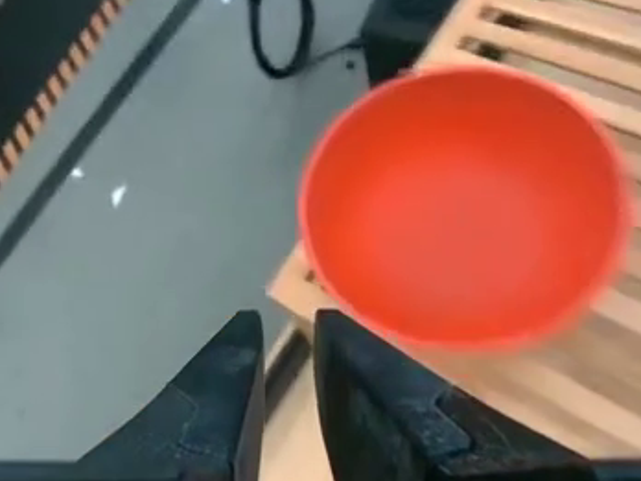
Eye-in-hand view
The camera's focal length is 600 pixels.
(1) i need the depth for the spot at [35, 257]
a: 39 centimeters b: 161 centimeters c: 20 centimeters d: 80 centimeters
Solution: b
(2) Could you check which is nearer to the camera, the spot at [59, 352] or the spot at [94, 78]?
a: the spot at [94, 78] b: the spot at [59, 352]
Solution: b
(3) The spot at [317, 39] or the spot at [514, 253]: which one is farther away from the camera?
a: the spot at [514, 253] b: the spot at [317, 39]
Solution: b
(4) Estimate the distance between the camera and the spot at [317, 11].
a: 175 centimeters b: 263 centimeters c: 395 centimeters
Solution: a
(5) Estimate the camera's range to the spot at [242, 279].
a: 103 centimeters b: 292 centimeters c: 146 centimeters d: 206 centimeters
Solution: c
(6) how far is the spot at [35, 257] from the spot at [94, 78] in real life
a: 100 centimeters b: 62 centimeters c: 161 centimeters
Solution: b
